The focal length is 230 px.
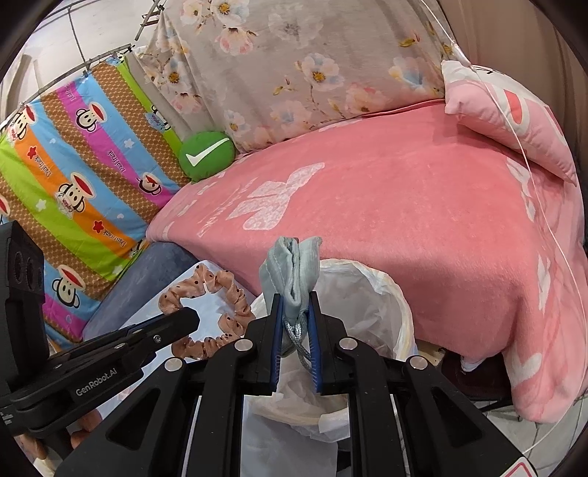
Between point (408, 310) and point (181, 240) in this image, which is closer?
point (408, 310)

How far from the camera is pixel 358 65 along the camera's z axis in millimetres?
592

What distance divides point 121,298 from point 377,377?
107.5 centimetres

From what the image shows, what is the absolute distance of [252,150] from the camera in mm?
1215

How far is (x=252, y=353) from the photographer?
7.5 centimetres

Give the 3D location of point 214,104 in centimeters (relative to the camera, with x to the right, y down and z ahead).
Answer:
(-43.8, -77.2, 99.6)

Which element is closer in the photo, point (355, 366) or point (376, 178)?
point (355, 366)

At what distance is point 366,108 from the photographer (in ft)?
2.41

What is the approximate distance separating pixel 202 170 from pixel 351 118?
0.88m

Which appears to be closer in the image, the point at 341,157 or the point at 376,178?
the point at 376,178

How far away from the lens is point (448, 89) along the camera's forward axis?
0.33 meters

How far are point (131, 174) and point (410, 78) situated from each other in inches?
53.68

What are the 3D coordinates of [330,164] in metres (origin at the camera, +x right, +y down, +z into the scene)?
(0.092, -0.216, 0.566)

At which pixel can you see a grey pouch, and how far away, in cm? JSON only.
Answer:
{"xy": [290, 271], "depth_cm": 12.8}

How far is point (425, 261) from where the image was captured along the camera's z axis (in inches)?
10.22

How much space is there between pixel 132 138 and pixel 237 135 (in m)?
0.62

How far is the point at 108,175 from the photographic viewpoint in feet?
2.75

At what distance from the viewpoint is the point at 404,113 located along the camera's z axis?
2.048ft
